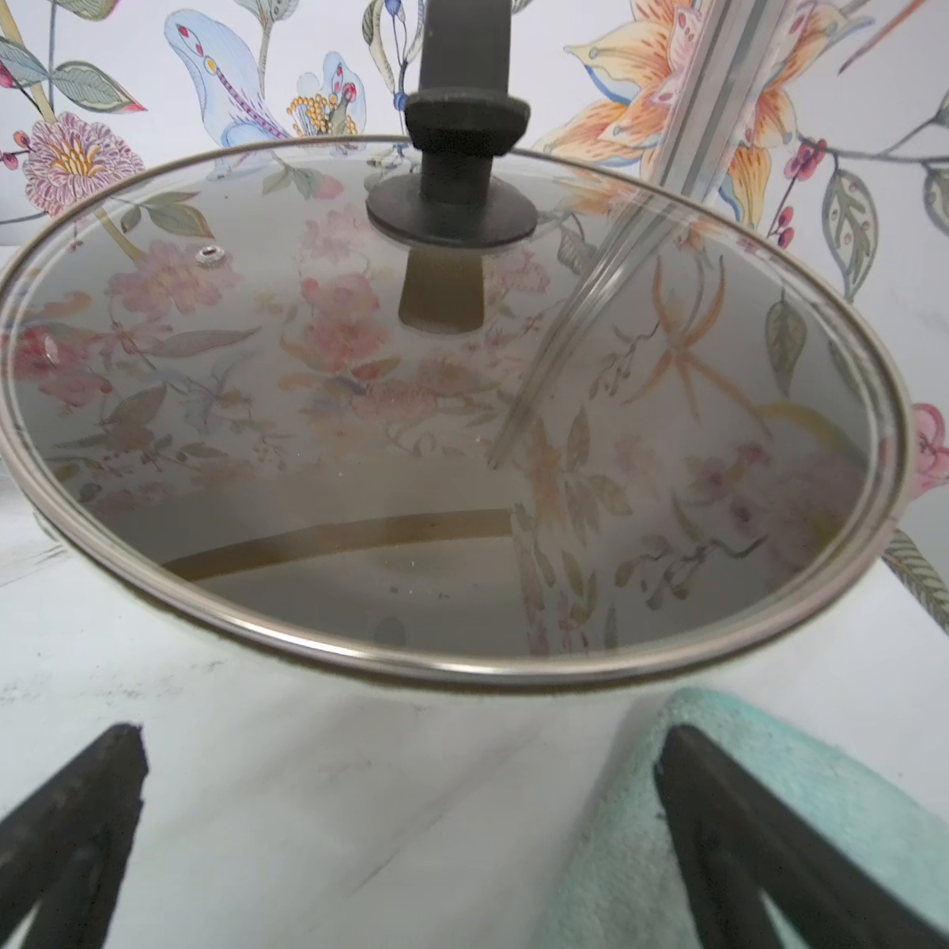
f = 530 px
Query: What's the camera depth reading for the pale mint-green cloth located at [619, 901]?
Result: Maybe 14.5cm.
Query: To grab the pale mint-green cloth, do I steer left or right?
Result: Should be right.
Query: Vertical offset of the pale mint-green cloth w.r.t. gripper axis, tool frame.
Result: Just 7.8cm down.
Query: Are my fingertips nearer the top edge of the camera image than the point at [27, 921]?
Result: Yes.
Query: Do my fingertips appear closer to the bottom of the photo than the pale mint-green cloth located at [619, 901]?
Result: No.
